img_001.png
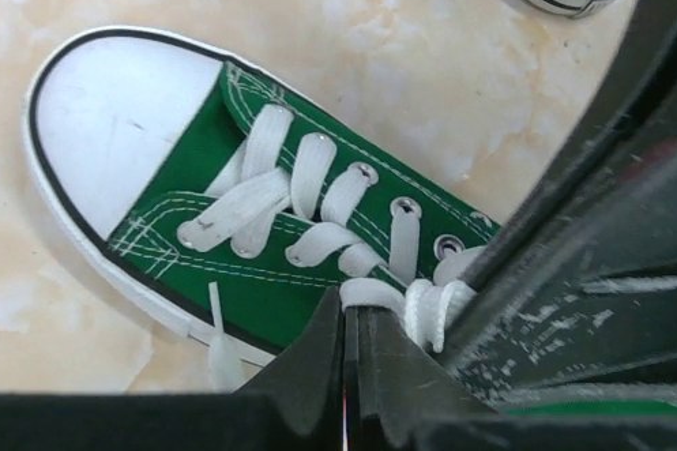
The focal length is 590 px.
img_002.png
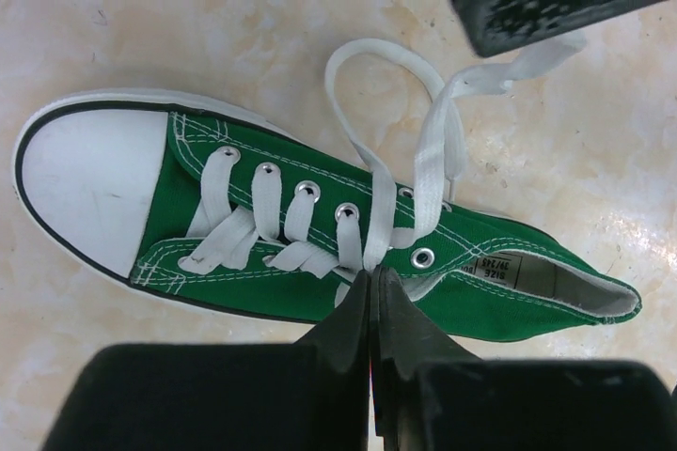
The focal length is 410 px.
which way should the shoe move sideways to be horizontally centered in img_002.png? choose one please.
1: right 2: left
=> 1
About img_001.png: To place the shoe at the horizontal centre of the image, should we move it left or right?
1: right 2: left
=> 1
